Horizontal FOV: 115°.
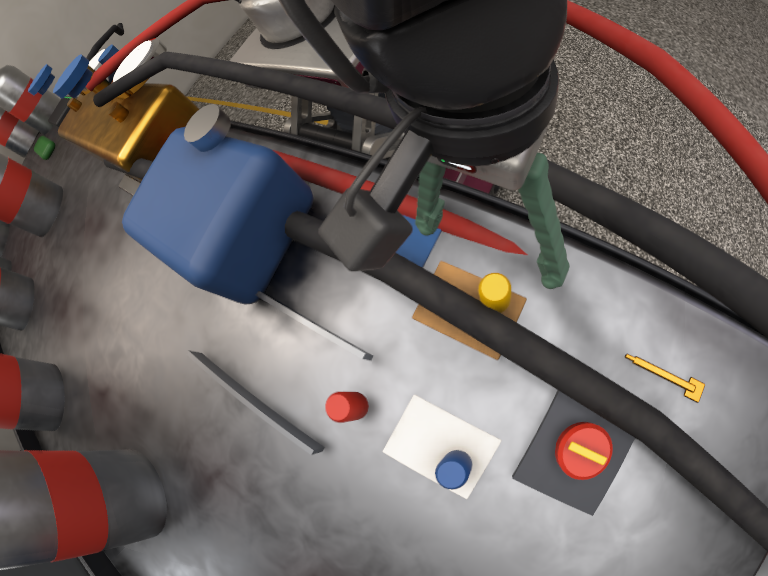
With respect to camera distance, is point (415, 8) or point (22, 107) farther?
point (22, 107)

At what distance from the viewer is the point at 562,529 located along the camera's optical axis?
38.6cm

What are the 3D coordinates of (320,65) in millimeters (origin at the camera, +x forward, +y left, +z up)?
(521, 98, 345)

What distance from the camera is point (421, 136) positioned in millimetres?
132

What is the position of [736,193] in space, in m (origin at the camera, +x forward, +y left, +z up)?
(1.103, -1.492, 0.400)

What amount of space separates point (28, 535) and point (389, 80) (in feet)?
2.186

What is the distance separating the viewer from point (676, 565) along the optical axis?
31.4 cm

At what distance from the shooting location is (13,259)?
1.059 metres

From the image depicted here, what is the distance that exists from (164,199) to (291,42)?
0.344 metres

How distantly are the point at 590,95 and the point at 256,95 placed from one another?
1.829 m

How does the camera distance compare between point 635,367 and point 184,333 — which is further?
point 184,333

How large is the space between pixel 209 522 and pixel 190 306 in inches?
15.42

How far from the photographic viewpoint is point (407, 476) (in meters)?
0.465

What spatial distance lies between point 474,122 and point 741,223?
1.738 m

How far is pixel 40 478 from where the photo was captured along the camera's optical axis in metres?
0.355

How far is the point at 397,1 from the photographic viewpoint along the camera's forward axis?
2.51 inches

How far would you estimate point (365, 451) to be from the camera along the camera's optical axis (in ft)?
1.607

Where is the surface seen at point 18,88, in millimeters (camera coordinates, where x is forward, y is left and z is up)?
(1020, 1696, 926)

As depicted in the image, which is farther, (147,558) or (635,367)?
(147,558)

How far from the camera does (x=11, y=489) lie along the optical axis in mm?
296

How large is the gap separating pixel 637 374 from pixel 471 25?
476 millimetres

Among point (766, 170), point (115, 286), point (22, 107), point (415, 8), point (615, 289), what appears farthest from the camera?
point (22, 107)

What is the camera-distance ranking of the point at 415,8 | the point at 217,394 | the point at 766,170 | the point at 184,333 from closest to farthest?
the point at 415,8
the point at 766,170
the point at 217,394
the point at 184,333
